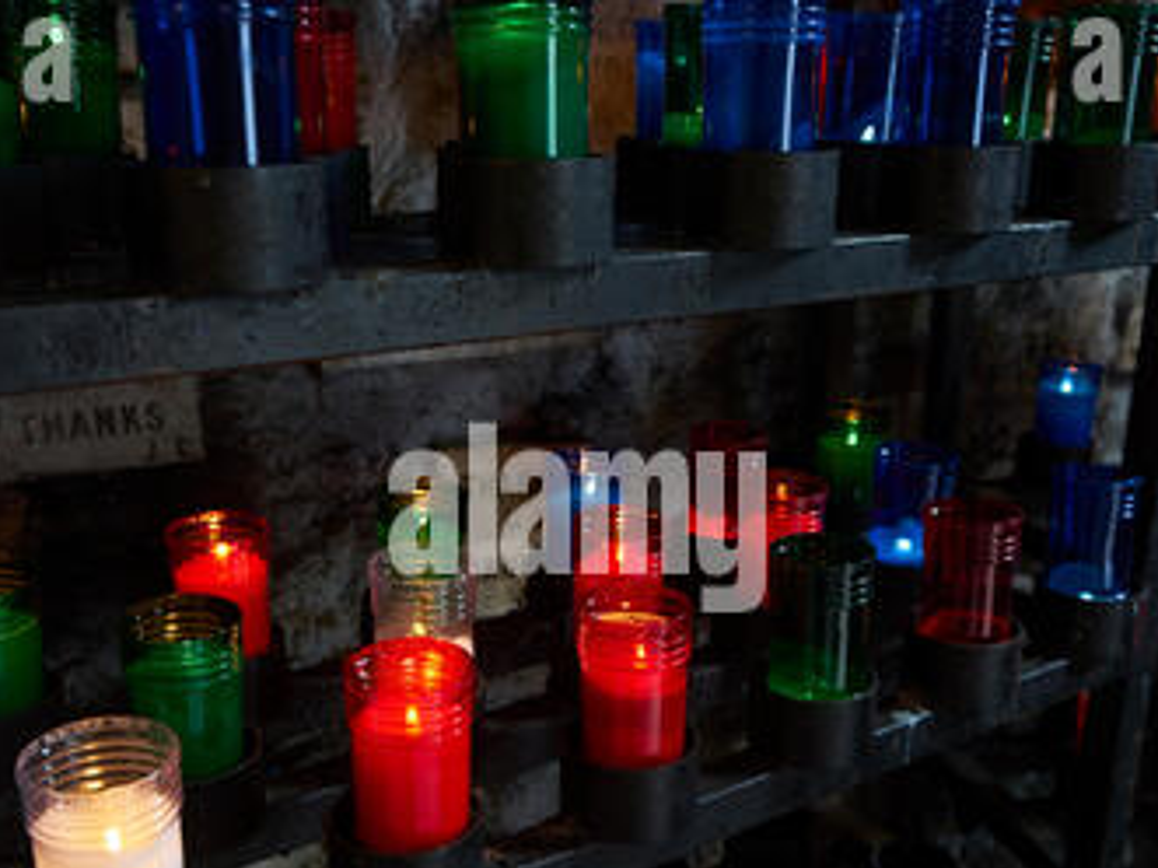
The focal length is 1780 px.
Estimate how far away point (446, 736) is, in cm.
85.6
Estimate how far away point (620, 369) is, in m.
1.327
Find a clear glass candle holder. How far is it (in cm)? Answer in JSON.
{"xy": [106, 831], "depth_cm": 78.0}
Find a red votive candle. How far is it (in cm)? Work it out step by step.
Location: (411, 743)
Edge pixels: (407, 852), (411, 638)
Apparent size = sqrt((411 - 407)^2 + (852 - 638)^2) = 214 px
Actual size ≈ 10.3 cm
Depth = focal length * actual size / apparent size = 1780 * 10.3 / 214 = 85.7 cm
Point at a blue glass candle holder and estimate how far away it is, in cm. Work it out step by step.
Location: (1093, 533)
Edge pixels: (1089, 600), (1096, 467)
Apparent size = sqrt((1096 - 1089)^2 + (600 - 467)^2) = 133 px
Actual size ≈ 8.8 cm
Depth = focal length * actual size / apparent size = 1780 * 8.8 / 133 = 117.8 cm
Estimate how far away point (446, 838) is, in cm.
86.8
